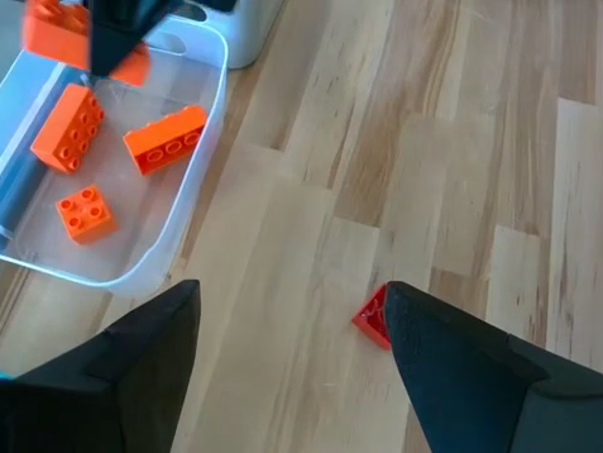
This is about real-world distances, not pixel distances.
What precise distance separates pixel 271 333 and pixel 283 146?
155 millimetres

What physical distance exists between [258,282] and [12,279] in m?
0.18

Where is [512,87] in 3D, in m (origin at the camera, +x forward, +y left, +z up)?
(0.394, -0.192, 0.127)

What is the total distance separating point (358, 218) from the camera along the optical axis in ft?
1.08

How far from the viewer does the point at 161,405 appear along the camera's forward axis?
7.3 cm

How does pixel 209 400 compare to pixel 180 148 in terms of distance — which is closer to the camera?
pixel 209 400

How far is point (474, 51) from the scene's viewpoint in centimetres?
40.7

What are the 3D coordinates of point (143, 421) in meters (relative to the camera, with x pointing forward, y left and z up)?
(0.064, 0.026, -0.032)

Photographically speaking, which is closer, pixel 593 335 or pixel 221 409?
pixel 221 409

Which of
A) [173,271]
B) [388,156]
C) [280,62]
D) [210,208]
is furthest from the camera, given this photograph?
[280,62]

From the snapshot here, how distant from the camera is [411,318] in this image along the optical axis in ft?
0.31

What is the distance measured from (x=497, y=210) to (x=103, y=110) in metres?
0.34

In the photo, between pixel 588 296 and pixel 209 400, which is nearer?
pixel 209 400

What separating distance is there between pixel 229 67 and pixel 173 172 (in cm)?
11.6

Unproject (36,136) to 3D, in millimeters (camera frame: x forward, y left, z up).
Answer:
(298, 205, 70)

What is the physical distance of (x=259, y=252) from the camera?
31.1cm

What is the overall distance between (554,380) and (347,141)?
307 millimetres

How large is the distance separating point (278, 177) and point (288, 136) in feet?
0.14

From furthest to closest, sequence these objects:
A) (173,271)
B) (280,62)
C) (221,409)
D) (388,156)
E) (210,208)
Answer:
1. (280,62)
2. (388,156)
3. (210,208)
4. (173,271)
5. (221,409)

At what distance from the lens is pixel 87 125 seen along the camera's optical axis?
0.32 metres

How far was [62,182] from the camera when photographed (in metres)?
0.31

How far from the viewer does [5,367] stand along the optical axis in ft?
0.86

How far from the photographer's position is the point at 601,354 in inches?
12.14
